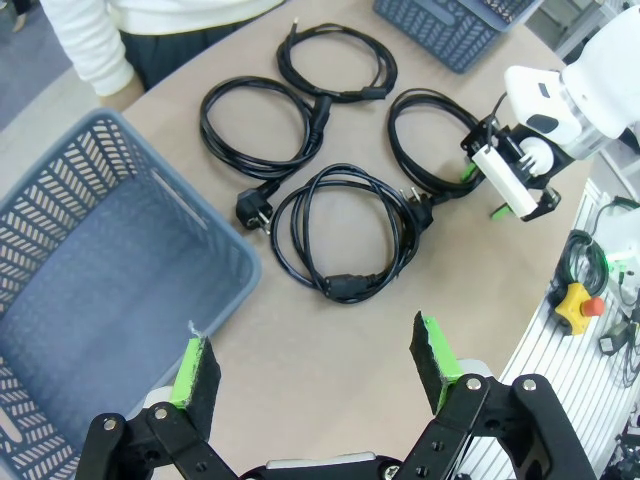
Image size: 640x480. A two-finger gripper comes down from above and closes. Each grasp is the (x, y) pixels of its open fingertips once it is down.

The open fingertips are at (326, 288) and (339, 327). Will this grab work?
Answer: No

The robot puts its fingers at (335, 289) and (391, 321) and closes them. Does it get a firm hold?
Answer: No

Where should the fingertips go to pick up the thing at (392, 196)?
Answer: [[372, 237], [420, 276]]

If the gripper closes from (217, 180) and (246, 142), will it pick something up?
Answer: Yes

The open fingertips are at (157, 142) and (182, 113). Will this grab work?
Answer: No

